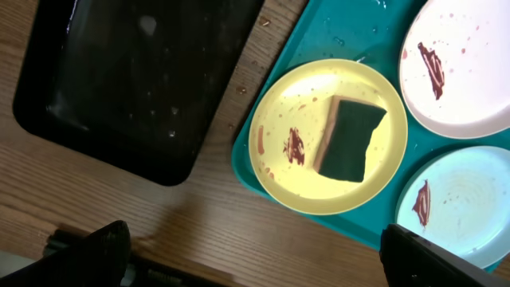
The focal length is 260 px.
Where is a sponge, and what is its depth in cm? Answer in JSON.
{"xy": [355, 116], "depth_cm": 28.2}
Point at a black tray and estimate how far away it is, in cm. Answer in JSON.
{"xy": [131, 59], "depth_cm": 28.5}
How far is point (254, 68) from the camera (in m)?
0.297
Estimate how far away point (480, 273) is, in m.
0.060
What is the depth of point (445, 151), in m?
0.333
